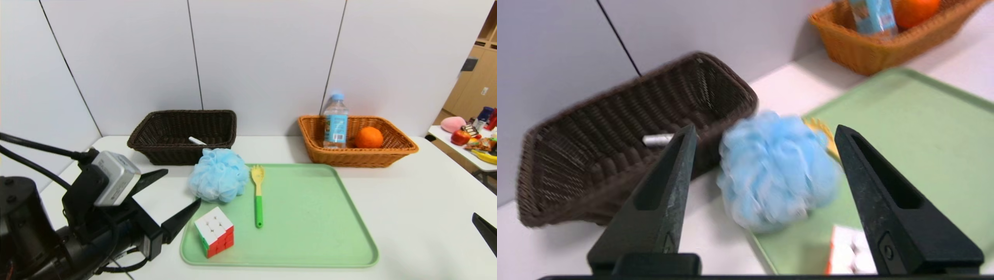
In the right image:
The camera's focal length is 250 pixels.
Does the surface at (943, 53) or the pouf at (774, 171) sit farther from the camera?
The surface at (943, 53)

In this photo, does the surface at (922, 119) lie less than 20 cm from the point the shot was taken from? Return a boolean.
False

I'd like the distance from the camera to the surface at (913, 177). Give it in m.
Around 0.30 m

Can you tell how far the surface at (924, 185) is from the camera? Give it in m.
Around 0.29 m

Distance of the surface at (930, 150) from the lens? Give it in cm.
Around 32 cm

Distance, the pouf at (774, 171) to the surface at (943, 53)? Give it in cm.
Around 43 cm

